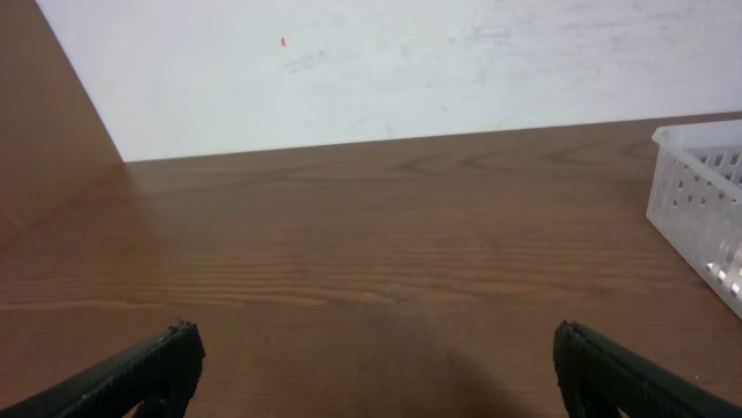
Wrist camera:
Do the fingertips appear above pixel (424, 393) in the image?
Yes
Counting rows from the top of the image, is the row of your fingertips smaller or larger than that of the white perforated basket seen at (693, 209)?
Larger
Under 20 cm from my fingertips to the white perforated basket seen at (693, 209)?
No
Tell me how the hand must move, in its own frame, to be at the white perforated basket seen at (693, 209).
Right by 25.5 cm / down by 5.8 cm / forward by 19.6 cm
